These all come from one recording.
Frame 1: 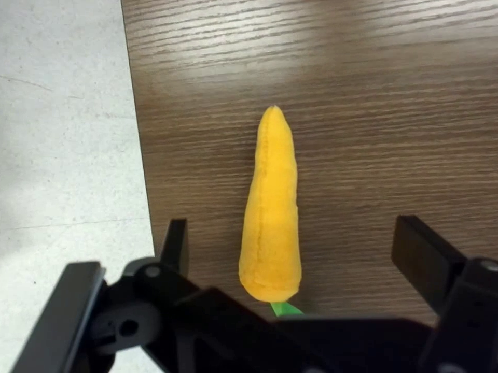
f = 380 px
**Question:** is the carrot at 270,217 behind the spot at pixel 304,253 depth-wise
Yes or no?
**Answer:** No

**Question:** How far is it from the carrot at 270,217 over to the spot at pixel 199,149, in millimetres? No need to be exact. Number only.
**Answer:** 76

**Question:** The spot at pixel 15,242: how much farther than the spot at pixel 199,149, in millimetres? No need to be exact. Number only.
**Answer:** 771

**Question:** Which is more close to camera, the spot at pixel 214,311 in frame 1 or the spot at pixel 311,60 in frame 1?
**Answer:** spot at pixel 214,311 in frame 1

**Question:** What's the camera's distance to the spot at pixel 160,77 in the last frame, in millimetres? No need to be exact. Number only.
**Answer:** 243

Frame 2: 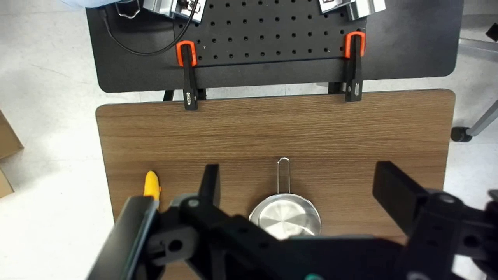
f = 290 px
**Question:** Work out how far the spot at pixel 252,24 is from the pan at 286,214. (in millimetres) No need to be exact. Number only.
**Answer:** 345

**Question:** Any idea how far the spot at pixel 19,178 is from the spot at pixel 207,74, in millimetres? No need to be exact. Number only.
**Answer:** 1299

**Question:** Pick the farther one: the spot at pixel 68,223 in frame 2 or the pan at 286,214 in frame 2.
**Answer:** spot at pixel 68,223 in frame 2

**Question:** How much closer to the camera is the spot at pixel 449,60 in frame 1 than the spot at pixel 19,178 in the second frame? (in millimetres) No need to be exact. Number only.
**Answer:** 1056

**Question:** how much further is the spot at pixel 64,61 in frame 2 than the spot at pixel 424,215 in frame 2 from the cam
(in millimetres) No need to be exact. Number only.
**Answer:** 1043

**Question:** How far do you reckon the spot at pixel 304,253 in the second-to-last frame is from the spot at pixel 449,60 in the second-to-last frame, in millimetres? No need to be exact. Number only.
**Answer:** 145

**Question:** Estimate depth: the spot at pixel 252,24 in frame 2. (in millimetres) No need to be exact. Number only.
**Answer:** 440

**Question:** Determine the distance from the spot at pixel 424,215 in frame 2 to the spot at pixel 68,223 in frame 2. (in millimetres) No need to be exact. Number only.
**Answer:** 1588

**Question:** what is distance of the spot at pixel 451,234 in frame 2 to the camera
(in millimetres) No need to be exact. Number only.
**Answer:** 89

